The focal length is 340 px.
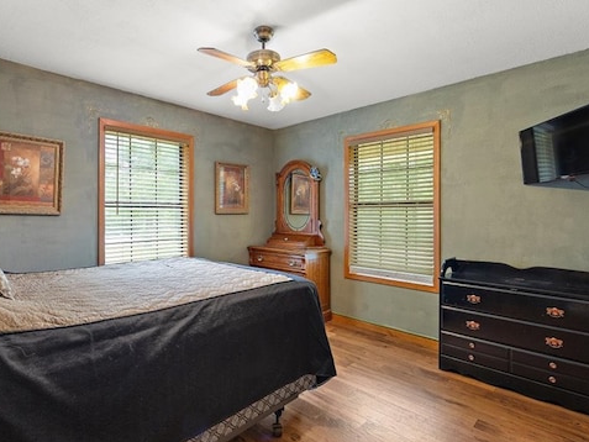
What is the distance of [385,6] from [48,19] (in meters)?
2.15

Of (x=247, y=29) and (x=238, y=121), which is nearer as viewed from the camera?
(x=247, y=29)

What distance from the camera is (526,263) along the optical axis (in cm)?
315

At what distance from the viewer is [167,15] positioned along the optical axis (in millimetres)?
2129

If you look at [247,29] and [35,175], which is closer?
[247,29]

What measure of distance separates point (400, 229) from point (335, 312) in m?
1.35

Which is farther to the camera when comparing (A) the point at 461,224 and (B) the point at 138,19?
(A) the point at 461,224

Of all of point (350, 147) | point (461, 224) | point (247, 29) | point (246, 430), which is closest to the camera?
point (246, 430)

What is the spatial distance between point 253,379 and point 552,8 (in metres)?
2.86

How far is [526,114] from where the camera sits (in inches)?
124

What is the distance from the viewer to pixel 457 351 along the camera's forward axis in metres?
2.99

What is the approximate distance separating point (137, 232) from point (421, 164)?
124 inches

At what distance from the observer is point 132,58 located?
2.69 m

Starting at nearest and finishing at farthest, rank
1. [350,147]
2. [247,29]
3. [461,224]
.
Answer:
1. [247,29]
2. [461,224]
3. [350,147]

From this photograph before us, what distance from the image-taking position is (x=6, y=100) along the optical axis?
2623 mm

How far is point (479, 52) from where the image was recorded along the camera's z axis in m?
2.88

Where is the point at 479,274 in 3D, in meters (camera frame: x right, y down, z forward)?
(1.62, 0.48, 3.19)

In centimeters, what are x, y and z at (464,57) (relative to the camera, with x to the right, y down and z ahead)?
(135, -131, 296)

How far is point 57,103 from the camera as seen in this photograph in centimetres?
292

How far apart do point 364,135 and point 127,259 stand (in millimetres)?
3040

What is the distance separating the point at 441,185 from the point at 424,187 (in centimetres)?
20

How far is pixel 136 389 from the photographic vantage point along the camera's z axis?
1297 mm

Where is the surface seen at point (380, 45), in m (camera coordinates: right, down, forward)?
(0.62, -1.30, 2.67)
